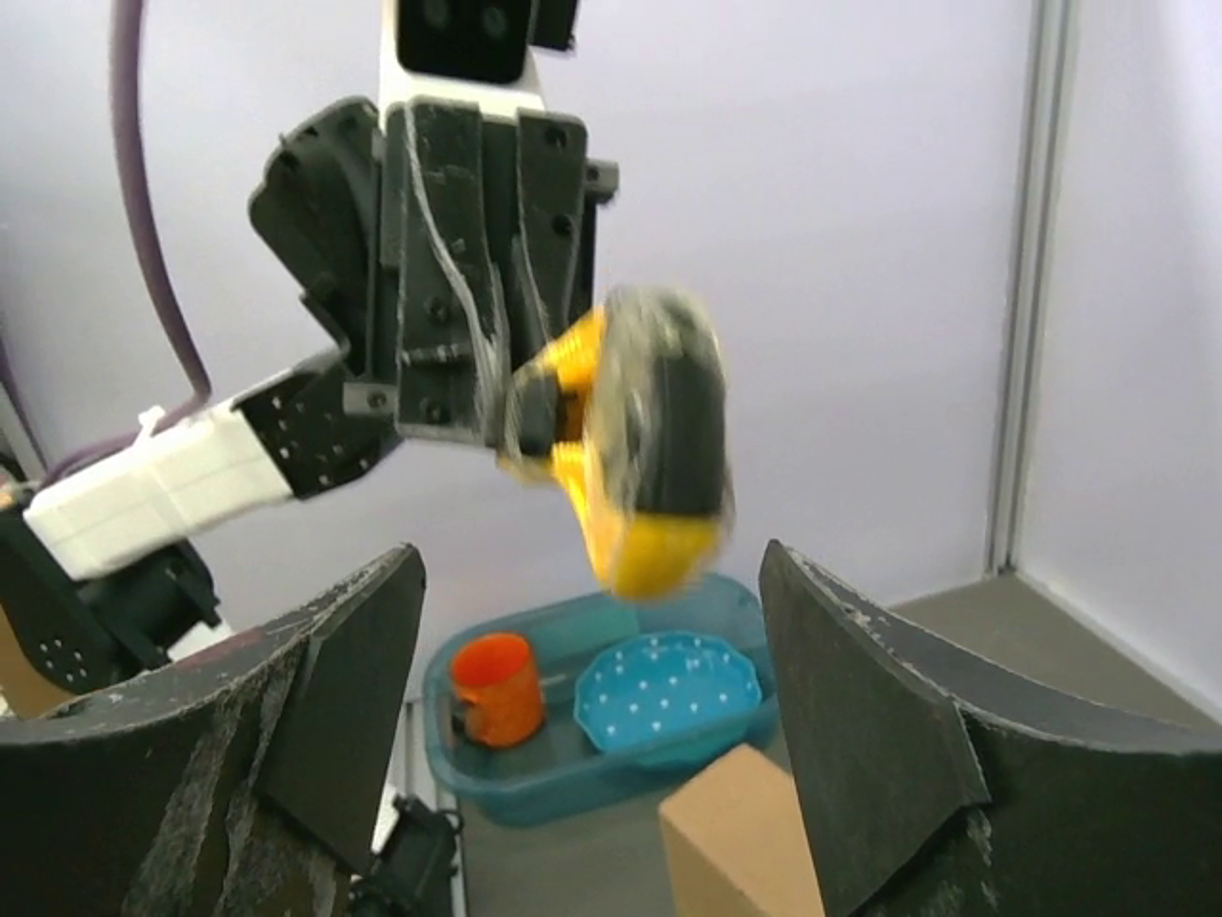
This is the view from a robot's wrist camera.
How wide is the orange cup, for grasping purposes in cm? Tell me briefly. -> roughly 8.6 centimetres
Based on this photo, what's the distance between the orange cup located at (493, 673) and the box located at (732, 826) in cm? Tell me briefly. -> They're about 47.8 centimetres apart.
